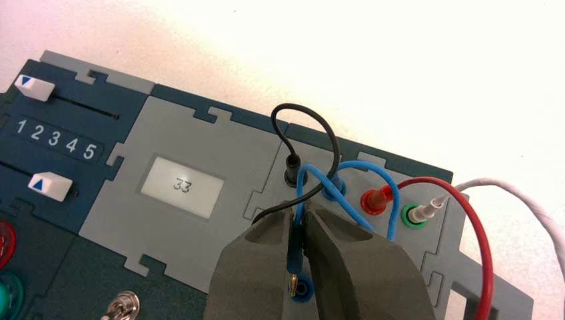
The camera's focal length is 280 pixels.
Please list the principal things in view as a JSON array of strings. ["task board with grey and dark blue panels", "sliders with white knobs", "small display", "black cable", "blue cable", "red cable", "white cable", "coloured sockets", "round metal object", "dark gripper fingers"]
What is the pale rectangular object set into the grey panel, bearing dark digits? It appears to be a small display screen showing a number.
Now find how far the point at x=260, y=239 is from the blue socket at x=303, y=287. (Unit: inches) 3.1
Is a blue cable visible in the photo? Yes, a blue cable is visible.
